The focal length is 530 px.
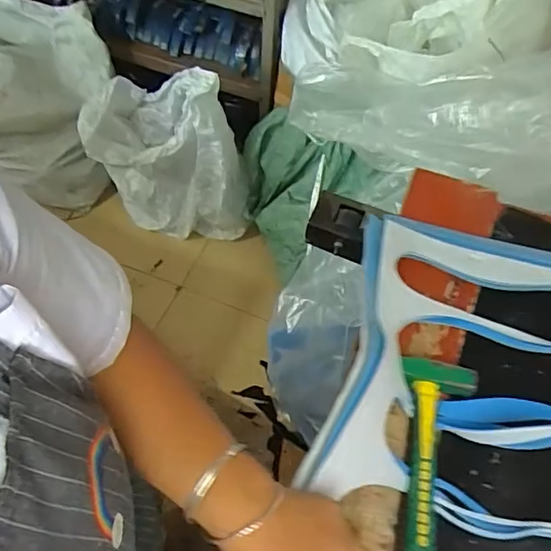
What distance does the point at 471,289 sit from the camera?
600mm

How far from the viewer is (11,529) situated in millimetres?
215

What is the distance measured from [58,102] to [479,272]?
135.0cm

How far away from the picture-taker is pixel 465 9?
3.457 ft

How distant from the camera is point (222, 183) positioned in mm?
1568

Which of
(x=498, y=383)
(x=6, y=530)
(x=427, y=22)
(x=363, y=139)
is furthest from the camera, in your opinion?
(x=427, y=22)

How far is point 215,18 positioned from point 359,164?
61.1 cm

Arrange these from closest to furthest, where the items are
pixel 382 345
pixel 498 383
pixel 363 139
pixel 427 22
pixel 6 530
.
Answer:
pixel 6 530 → pixel 382 345 → pixel 498 383 → pixel 363 139 → pixel 427 22

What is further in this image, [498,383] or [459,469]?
[498,383]

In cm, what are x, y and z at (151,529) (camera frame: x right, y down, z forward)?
(-14.8, 30.4, 63.4)

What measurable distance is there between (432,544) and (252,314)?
1.258 m

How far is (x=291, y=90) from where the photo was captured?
4.473 feet

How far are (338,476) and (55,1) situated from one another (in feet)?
5.080

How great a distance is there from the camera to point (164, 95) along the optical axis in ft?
4.945

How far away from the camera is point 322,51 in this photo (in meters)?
1.279

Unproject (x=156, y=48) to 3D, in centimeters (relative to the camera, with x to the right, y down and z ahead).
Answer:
(-35.4, -67.6, 157.4)

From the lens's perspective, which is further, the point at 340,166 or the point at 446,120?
the point at 340,166

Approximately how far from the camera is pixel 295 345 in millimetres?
1084

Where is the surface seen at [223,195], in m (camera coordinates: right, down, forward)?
(-0.158, -0.244, 1.604)

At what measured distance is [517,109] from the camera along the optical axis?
0.647 metres

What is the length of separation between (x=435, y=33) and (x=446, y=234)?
2.461 ft

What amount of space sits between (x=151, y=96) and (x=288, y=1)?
47.9 cm

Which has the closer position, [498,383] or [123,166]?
[498,383]
